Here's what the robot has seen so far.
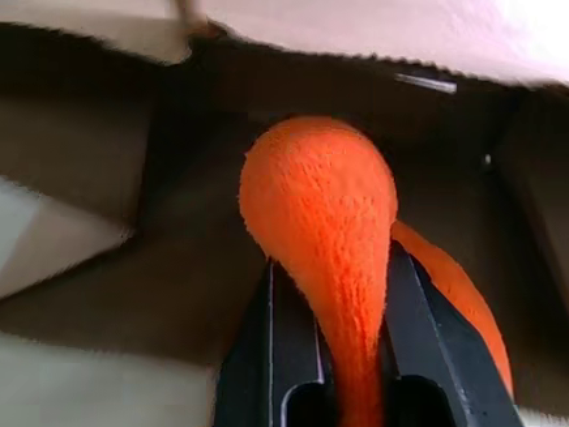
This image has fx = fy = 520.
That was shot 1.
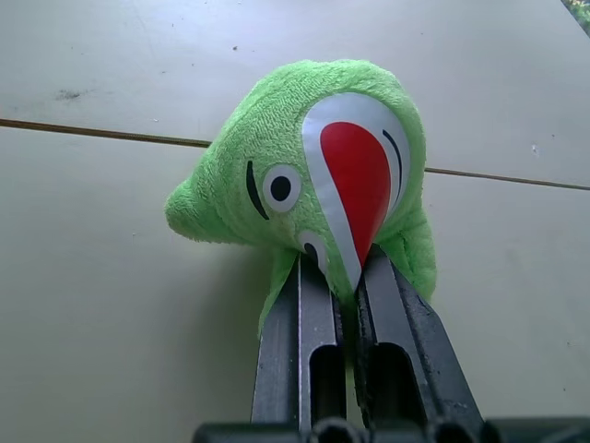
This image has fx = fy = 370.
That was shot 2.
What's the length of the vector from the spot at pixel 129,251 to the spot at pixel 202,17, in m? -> 0.129
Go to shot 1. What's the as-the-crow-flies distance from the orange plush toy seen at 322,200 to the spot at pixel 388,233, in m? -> 0.011
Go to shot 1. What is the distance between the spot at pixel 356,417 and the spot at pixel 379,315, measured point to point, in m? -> 0.012
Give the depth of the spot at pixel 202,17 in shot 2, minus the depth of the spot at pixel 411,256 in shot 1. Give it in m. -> 0.103
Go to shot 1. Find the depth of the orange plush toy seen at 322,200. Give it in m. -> 0.069
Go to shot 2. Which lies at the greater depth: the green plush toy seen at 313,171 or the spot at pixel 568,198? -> spot at pixel 568,198
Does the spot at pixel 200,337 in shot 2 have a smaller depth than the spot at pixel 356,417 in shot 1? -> nope
